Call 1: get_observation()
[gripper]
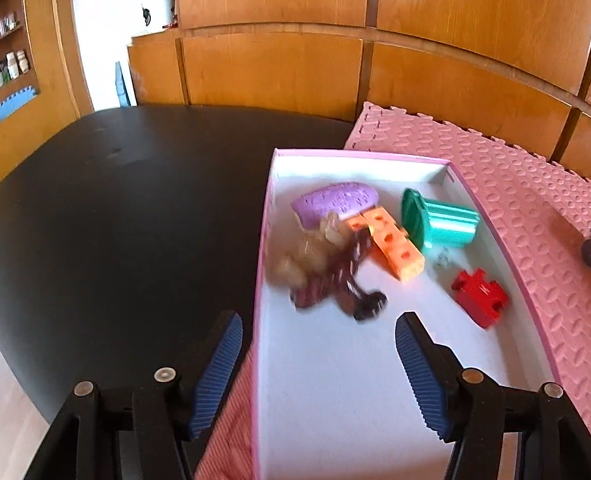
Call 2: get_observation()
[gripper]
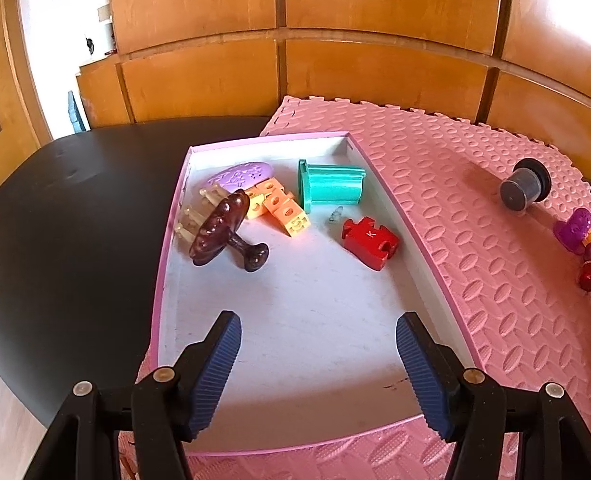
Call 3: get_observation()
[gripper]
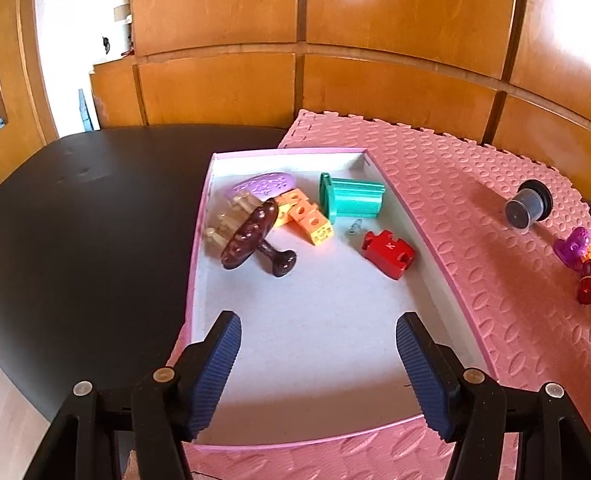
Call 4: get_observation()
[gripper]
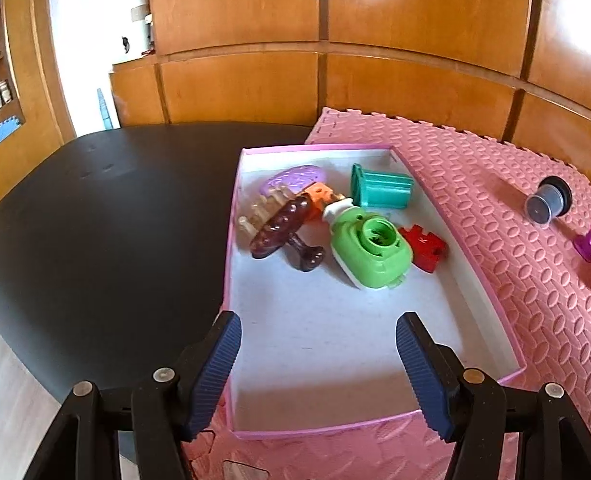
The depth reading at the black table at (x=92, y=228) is 0.345 m.
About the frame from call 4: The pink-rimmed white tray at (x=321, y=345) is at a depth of 0.190 m.
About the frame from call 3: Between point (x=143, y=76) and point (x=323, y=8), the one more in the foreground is point (x=323, y=8).
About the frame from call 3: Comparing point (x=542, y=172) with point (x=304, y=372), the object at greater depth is point (x=542, y=172).
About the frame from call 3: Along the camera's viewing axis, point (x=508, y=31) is 0.311 m out.
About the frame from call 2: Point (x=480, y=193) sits 0.298 m from the camera.
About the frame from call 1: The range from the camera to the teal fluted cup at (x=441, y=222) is 0.208 m.
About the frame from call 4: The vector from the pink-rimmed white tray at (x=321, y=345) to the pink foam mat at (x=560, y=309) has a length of 0.236 m.
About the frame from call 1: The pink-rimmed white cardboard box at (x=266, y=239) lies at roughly 0.207 m from the camera.
